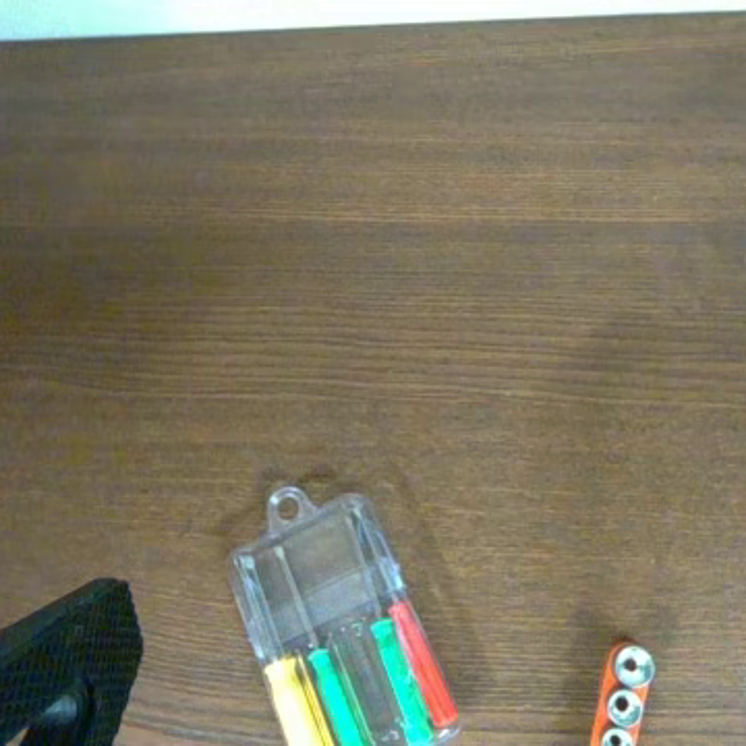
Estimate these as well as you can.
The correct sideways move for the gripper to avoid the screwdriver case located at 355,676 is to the right.
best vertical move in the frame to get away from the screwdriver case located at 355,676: up
